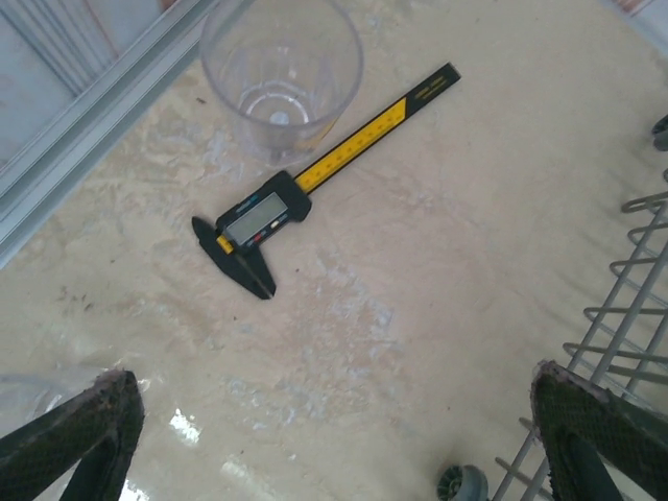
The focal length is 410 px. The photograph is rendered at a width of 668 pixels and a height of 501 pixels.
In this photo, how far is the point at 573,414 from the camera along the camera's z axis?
3.11 inches

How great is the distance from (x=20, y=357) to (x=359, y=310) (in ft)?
0.707

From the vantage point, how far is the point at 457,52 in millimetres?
330

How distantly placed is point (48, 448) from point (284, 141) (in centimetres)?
19.9

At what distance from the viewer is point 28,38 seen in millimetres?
246

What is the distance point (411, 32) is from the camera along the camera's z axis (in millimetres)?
325

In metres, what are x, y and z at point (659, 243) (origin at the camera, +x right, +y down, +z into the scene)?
(0.275, -0.003, 0.335)

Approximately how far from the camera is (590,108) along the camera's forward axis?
0.345m

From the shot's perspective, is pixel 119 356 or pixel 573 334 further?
pixel 573 334

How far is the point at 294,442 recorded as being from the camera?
26.3 cm

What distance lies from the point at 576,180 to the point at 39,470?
0.379 metres

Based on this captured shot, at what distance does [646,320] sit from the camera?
32.3cm

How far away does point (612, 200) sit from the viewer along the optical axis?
13.22 inches

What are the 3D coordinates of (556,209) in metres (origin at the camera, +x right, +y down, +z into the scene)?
(0.183, -0.031, 0.326)

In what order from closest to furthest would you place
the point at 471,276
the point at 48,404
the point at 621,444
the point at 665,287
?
1. the point at 621,444
2. the point at 48,404
3. the point at 471,276
4. the point at 665,287

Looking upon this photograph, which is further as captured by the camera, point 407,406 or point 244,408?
point 407,406

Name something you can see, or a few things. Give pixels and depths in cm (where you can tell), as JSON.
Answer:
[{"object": "loose clear cup", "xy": [280, 73]}, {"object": "caliper", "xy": [314, 177], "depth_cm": 28.7}, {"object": "table", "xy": [438, 271], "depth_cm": 30.1}]

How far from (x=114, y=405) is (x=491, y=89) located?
345mm
